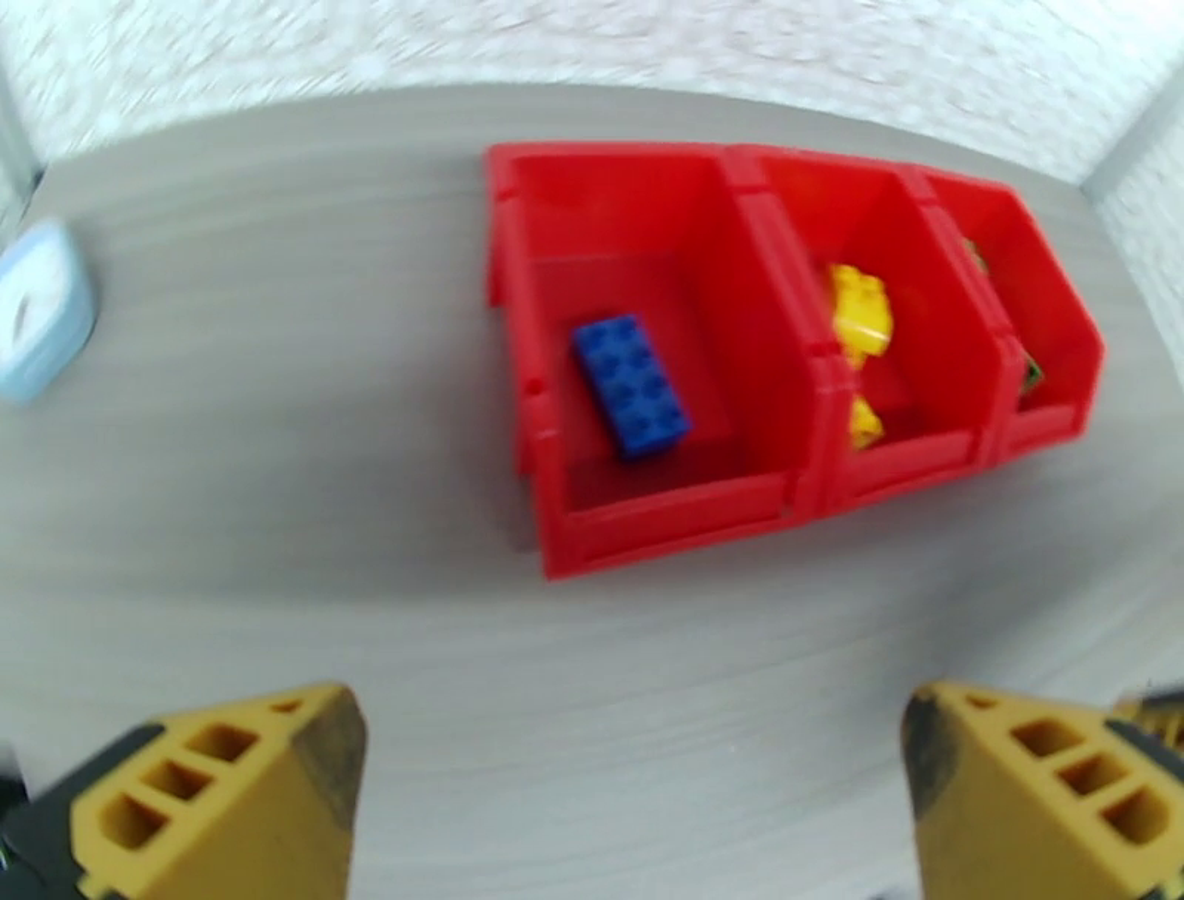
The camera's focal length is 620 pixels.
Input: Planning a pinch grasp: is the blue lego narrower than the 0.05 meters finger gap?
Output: yes
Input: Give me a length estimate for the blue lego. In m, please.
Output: about 0.067 meters
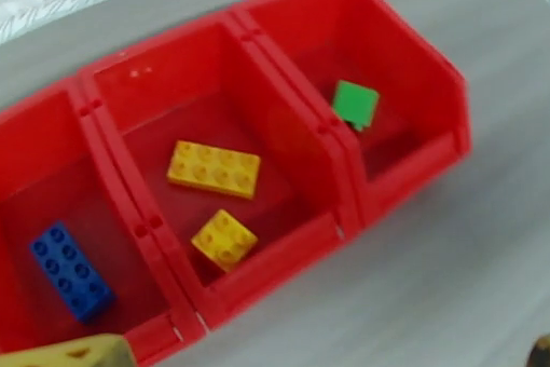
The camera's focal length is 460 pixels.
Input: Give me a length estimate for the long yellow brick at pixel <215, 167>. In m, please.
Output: about 0.064 meters
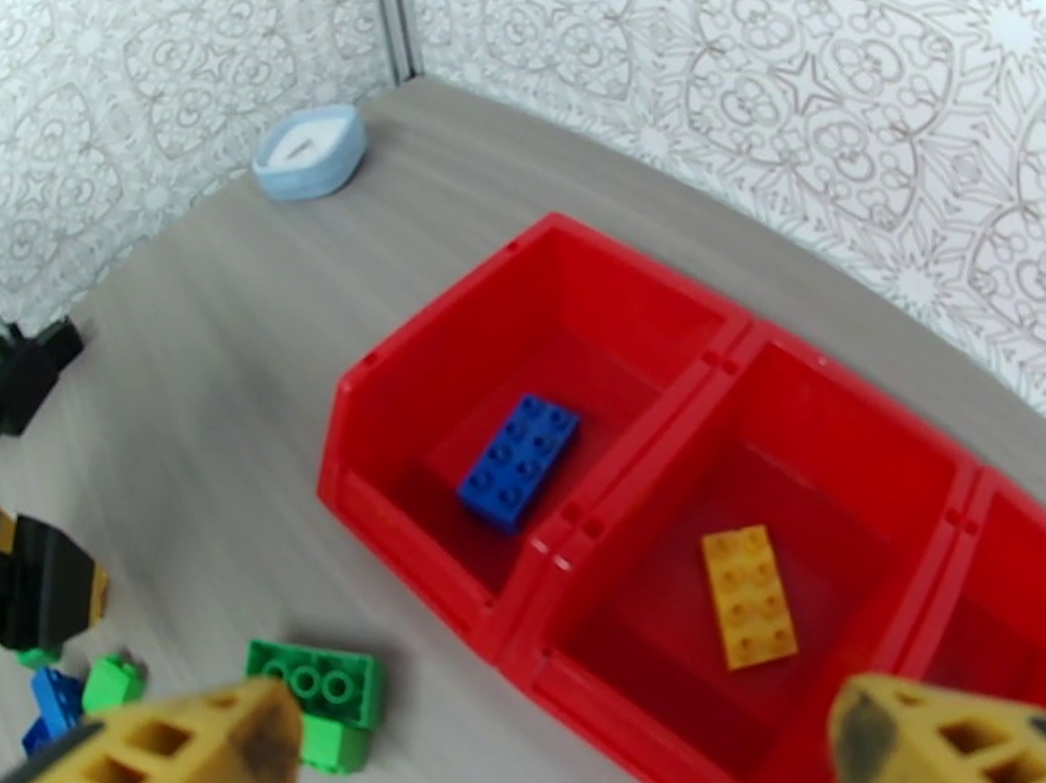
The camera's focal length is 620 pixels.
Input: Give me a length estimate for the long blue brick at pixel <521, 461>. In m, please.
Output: about 0.068 meters
